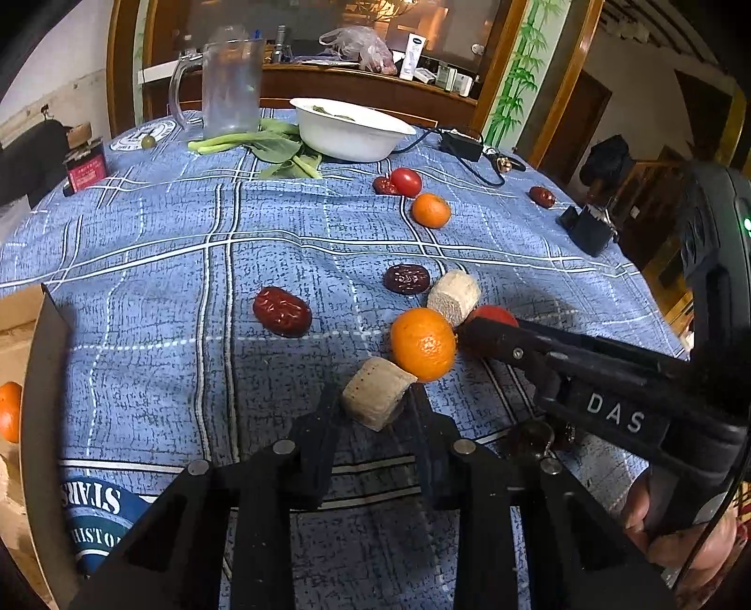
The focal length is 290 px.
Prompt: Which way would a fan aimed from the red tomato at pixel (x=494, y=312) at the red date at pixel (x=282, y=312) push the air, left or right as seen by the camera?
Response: left

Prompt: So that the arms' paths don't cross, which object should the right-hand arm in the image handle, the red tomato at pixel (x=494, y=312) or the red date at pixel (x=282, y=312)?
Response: the red tomato

